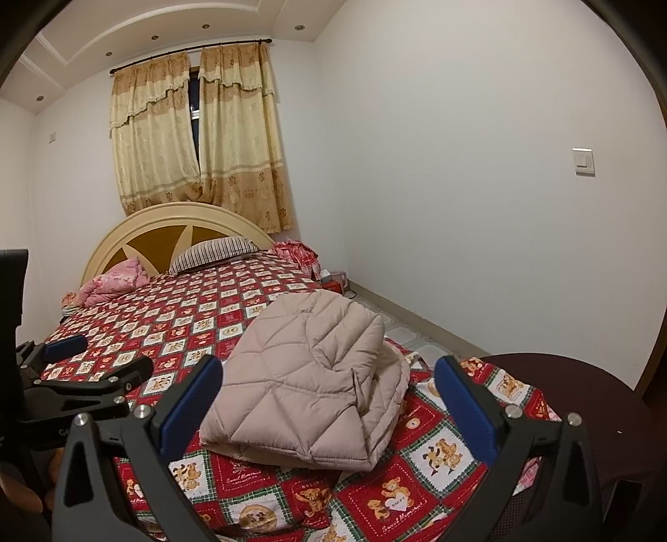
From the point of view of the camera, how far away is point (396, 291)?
5.948 ft

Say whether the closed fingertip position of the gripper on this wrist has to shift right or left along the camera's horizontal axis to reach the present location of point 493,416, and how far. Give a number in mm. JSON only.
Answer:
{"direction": "right", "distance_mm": 55}

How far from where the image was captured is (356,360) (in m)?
0.313

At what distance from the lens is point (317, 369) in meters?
0.301

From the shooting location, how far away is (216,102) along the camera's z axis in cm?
152.0

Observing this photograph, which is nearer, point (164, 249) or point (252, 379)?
point (252, 379)

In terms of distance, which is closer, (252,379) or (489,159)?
(252,379)

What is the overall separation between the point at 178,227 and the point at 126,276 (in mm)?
586

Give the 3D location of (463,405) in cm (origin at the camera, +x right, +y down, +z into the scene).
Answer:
(5.3, 4.7, 8.2)

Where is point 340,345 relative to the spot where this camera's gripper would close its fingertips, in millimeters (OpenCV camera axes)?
(18, 43, 204)

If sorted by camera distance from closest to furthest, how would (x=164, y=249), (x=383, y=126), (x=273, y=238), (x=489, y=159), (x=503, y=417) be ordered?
(x=503, y=417) < (x=489, y=159) < (x=383, y=126) < (x=164, y=249) < (x=273, y=238)

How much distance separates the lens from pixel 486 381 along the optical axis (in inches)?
13.50

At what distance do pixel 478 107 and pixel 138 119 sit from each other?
2.331 metres

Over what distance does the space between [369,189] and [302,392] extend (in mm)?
1707

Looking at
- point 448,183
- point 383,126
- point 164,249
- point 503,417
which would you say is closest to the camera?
point 503,417

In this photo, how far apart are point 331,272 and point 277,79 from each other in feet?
6.290

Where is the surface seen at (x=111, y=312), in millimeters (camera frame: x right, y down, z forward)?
(-1127, 143, 980)

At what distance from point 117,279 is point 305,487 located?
1724 mm

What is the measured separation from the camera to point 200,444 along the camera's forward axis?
291 millimetres

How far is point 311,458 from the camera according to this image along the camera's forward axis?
21.2cm

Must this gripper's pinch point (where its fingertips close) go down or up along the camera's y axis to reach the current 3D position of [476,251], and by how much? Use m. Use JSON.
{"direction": "up", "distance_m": 0.201}

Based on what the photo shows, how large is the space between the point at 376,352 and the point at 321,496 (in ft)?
0.665

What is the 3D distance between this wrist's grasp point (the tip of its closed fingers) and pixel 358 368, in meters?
0.191

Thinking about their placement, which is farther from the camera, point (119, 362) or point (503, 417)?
point (119, 362)

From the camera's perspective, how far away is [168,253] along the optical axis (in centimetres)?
174.1

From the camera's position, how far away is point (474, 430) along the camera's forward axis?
0.070 metres

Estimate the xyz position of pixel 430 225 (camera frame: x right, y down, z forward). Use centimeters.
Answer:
(57.8, -33.7, 132.2)
